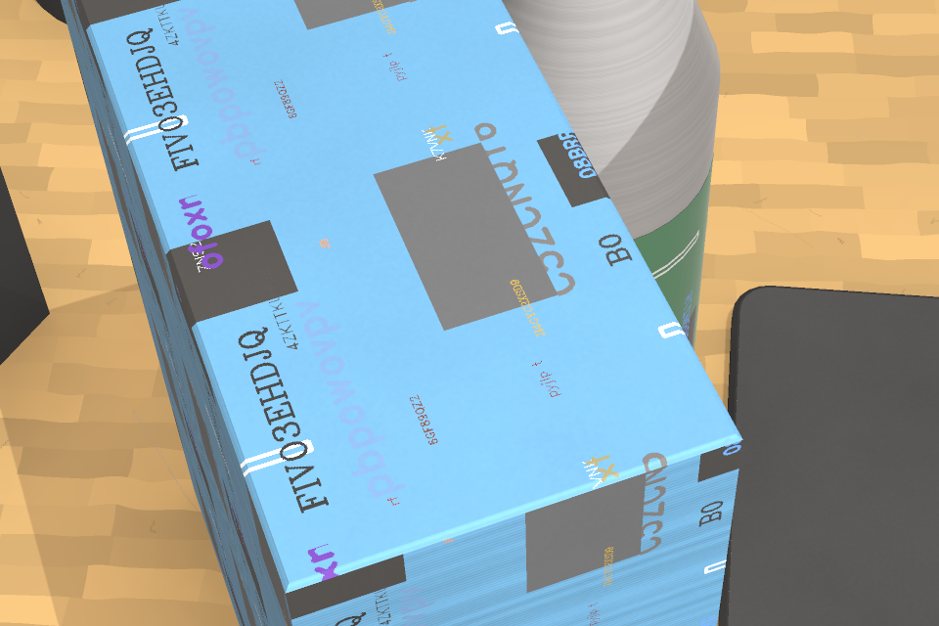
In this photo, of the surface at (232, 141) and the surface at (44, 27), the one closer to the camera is the surface at (232, 141).
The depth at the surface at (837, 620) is 470 mm.
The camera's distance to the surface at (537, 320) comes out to 264 mm.
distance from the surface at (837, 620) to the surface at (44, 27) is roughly 312 mm
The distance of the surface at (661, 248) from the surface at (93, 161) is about 227 mm.
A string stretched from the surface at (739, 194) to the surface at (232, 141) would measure 300 mm.
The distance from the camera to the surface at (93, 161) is 580 mm.
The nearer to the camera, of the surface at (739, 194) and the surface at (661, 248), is the surface at (661, 248).
